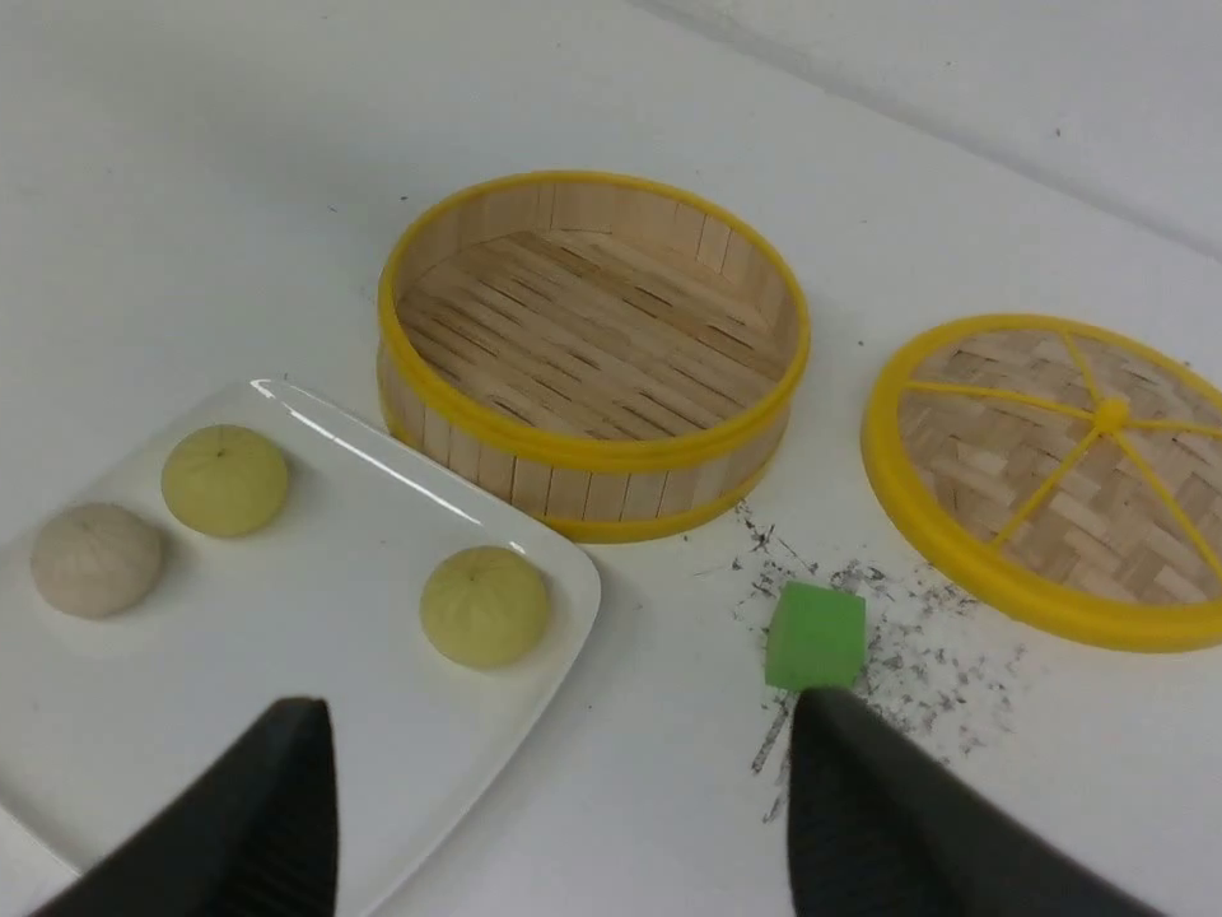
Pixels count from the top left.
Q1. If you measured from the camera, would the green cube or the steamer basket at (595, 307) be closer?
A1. the green cube

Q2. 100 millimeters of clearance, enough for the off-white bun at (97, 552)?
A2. yes

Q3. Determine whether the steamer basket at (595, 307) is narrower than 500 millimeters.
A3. yes

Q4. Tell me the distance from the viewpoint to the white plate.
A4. 482 millimeters

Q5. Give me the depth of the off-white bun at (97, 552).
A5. 492 millimeters

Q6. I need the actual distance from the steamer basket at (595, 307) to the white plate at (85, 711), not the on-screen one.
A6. 335 millimeters

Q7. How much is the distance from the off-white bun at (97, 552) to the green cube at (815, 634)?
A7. 308 millimeters

